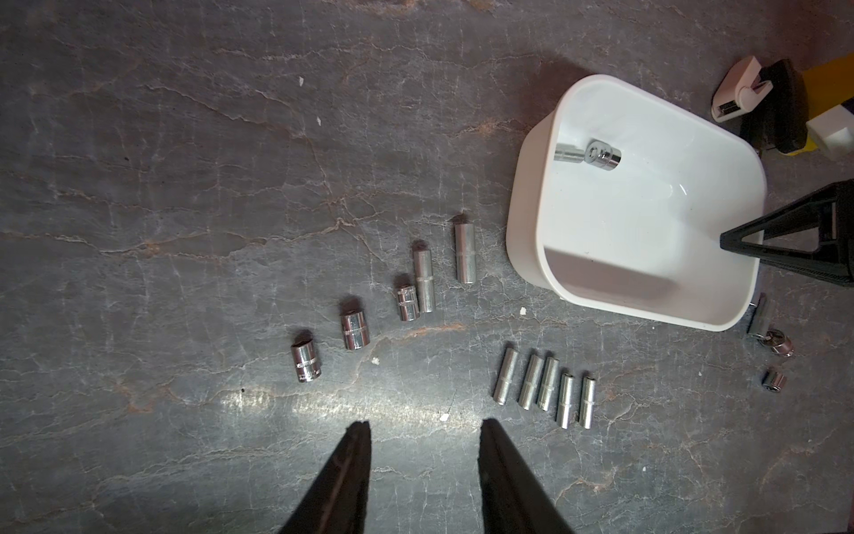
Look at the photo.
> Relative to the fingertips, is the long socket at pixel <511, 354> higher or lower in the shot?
Higher.
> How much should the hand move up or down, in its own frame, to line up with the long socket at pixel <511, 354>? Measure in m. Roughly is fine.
Down 0.10 metres.
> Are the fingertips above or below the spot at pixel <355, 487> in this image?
Above.
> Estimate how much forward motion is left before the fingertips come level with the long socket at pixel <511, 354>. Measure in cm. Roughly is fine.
15 centimetres.
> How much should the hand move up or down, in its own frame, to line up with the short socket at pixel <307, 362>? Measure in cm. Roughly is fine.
Down 7 centimetres.
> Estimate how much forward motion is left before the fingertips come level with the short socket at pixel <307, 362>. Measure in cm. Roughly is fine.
10 centimetres.
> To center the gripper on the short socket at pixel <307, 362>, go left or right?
Left.
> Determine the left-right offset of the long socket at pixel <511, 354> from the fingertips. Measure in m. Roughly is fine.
Right 0.08 metres.
